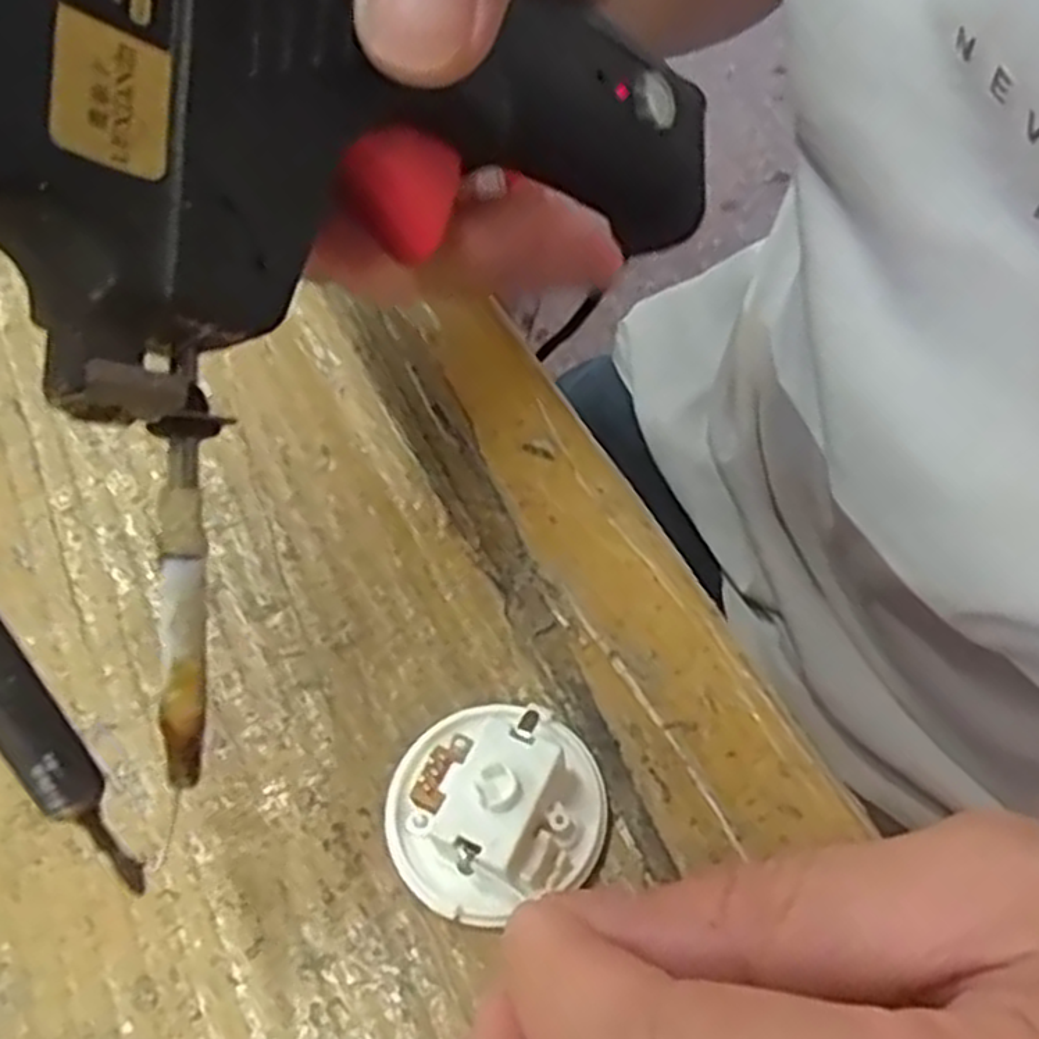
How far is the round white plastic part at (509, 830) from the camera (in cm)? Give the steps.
Edge pixels: (493, 703), (493, 929)
Actual size ~ 3.9 cm
Size in pixels = 929 - 703 = 226 px
Focal length ~ 1000 px
Distance from the camera = focal length * actual size / size in pixels = 1000 * 3.9 / 226 = 17.3 cm
